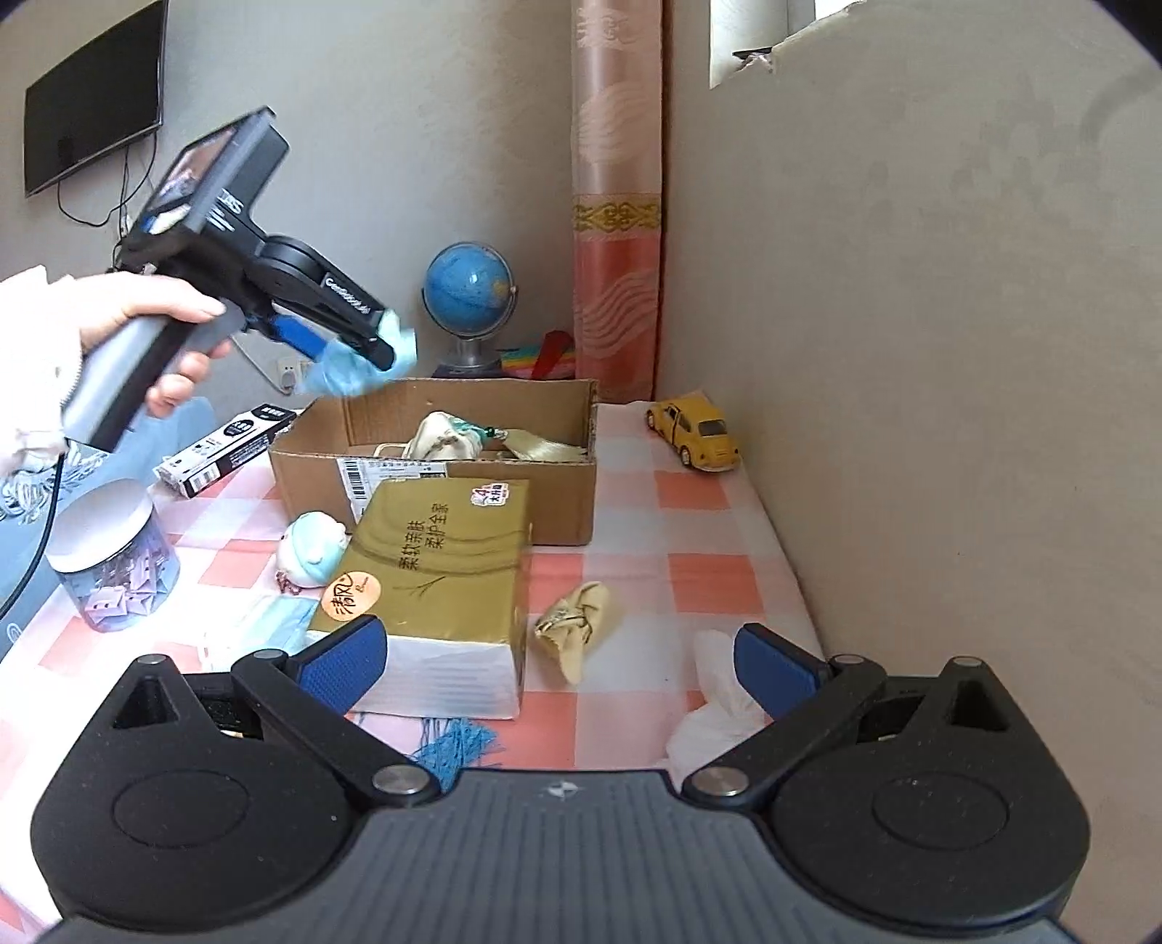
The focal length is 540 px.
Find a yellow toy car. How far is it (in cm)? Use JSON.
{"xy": [694, 433], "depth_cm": 44.1}
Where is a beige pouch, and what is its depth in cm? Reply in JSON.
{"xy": [578, 625], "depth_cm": 27.5}
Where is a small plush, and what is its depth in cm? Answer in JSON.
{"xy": [309, 549], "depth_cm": 30.2}
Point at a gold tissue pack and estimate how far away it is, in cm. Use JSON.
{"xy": [429, 574], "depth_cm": 24.8}
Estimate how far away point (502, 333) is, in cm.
130.8
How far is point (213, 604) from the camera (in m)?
0.31
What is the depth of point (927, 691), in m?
0.07
